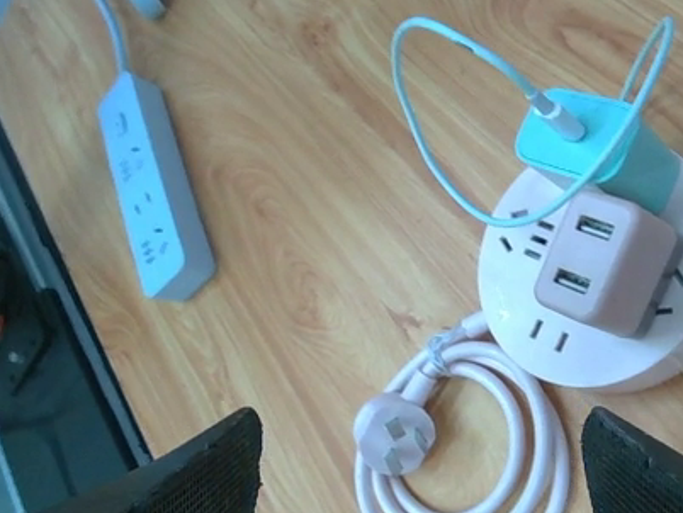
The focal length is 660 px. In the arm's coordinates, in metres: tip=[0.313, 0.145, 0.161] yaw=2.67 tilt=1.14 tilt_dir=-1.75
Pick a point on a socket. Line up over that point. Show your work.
Socket: pixel (165, 228)
Where the gripper would land: (613, 449)
Gap right in the image ~ -0.266 m
Gap up in the image ~ 0.141 m
Image right, in the arm's axes = (cos(yaw), sin(yaw)) = (cos(2.67), sin(2.67)) = (-0.891, 0.454)
Image up, in the arm's axes = (-sin(yaw), cos(yaw)) = (-0.454, -0.891)
Move = gap right * image right + gap up * image up = -0.266 * (-0.891, 0.454) + 0.141 * (-0.454, -0.891) = (0.173, -0.246) m
Target = tip + move = (0.313, 0.145) + (0.173, -0.246) = (0.486, -0.101) m
Distance to move = sqrt(0.173**2 + (-0.246)**2) = 0.301 m
Lined up before the move (within 0.02 m)? 0.301 >= 0.02, so no
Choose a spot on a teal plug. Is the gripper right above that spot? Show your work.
Teal plug: pixel (641, 172)
Where the gripper would land: (613, 449)
Gap right in the image ~ 0.034 m
Gap up in the image ~ 0.087 m
Image right, in the arm's axes = (cos(yaw), sin(yaw)) = (cos(2.67), sin(2.67)) = (-0.891, 0.454)
Image up, in the arm's axes = (-sin(yaw), cos(yaw)) = (-0.454, -0.891)
Move = gap right * image right + gap up * image up = 0.034 * (-0.891, 0.454) + 0.087 * (-0.454, -0.891) = (-0.070, -0.062) m
Target = tip + move = (0.313, 0.145) + (-0.070, -0.062) = (0.243, 0.083) m
Distance to move = sqrt((-0.070)**2 + (-0.062)**2) = 0.094 m
Lined up (within 0.02 m)? 0.094 >= 0.02, so no
